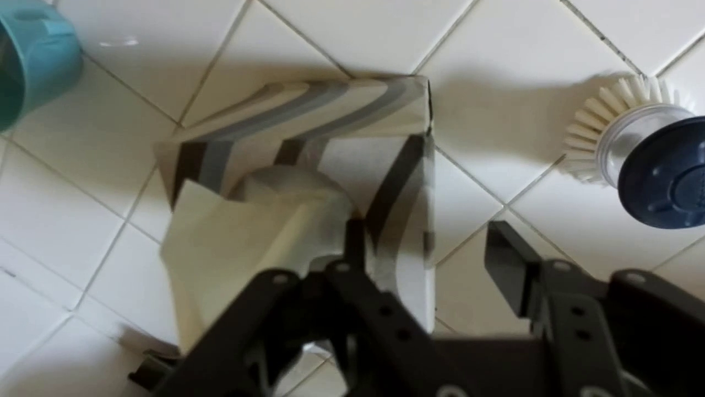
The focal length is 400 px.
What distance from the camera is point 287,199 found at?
0.511ft

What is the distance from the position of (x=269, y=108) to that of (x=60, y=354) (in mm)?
425

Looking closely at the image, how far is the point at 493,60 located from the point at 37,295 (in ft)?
1.567

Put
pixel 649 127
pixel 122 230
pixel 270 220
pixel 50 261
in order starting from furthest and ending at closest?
pixel 50 261 > pixel 122 230 > pixel 649 127 > pixel 270 220

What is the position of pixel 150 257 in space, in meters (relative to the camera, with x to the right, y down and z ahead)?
(-0.184, 0.052, 0.366)

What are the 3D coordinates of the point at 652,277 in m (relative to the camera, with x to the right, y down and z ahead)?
(0.087, 0.023, 0.118)

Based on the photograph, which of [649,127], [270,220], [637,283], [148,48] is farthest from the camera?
[148,48]

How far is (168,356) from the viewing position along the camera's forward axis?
385 millimetres

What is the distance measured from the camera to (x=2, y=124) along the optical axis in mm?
257

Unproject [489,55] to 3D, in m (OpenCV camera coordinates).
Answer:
(0.083, -0.088, 0.247)

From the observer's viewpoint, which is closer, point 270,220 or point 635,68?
point 270,220

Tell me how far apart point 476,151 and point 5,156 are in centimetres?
38.6

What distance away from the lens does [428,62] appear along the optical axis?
0.255 meters

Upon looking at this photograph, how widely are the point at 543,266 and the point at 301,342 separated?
3.06 inches

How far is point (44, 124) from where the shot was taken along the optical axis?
1.065 ft

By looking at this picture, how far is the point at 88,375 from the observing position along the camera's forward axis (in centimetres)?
45.4

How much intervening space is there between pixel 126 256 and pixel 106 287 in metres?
0.051

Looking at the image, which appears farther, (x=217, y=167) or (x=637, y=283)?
(x=217, y=167)

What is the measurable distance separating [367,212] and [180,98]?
202 millimetres

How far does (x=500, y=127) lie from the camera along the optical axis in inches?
10.40

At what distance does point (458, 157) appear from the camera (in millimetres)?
278

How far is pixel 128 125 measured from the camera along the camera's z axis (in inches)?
12.29

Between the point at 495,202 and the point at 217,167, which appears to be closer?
the point at 217,167
